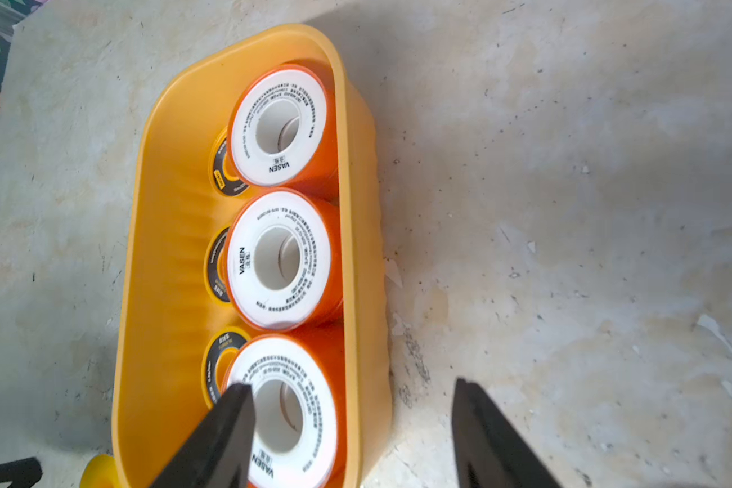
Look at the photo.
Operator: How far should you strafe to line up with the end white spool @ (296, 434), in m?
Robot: 0.020 meters left
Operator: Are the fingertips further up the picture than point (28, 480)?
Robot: yes
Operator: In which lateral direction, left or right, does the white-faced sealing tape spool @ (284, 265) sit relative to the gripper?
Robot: left
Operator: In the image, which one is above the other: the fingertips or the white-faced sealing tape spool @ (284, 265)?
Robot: the white-faced sealing tape spool @ (284, 265)
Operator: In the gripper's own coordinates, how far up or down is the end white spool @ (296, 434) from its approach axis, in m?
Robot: 0.087 meters down
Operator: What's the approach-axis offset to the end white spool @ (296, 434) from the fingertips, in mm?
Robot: 48 millimeters
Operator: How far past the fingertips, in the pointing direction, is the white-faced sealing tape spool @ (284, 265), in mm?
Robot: 102 millimeters
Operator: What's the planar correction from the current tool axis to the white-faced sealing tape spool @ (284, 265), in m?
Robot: 0.029 meters left and 0.037 meters down
